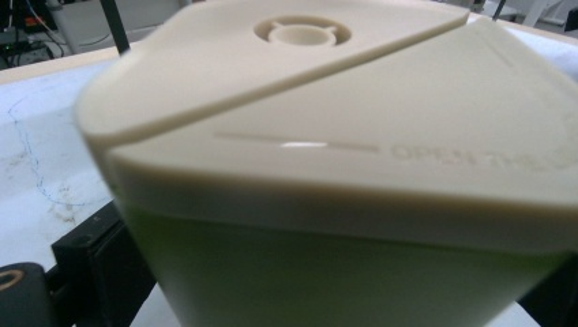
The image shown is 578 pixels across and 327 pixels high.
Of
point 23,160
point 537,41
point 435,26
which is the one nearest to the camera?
point 435,26

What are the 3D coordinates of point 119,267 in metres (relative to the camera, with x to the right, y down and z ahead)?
(-0.038, 0.024, 0.066)

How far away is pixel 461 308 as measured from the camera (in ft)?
0.121

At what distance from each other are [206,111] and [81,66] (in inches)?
16.00

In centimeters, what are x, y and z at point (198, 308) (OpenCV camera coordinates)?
(-1.3, 2.1, 4.4)

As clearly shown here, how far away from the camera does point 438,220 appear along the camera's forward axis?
27mm

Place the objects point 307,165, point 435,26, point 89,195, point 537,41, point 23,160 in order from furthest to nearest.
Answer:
point 537,41 > point 23,160 > point 89,195 > point 435,26 > point 307,165

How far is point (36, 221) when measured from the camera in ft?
0.550

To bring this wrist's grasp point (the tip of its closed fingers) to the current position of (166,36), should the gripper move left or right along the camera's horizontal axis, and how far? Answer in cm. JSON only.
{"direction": "left", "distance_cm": 2.7}

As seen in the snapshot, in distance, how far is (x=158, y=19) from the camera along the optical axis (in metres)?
1.488

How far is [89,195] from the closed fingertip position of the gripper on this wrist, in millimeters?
152

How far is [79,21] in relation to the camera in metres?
1.284

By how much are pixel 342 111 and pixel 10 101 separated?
13.39 inches

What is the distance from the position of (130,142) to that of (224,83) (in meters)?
0.012

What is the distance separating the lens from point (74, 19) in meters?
1.264

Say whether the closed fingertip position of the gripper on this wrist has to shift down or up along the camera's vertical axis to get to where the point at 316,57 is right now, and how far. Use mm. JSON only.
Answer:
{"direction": "up", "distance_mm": 22}

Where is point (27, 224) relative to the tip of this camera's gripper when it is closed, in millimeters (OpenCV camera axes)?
(-158, 27, 53)

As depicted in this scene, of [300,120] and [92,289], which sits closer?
[300,120]

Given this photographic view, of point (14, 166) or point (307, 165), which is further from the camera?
point (14, 166)

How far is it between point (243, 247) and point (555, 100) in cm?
3.9

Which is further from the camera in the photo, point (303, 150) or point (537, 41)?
point (537, 41)

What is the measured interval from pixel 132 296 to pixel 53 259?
0.116 m

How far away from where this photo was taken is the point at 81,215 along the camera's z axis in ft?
0.563

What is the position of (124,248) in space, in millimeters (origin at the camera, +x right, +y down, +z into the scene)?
(-38, 19, 67)

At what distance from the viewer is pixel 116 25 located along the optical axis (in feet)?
0.892

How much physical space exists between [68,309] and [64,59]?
1.353 ft

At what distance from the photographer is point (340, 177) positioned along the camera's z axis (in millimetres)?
26
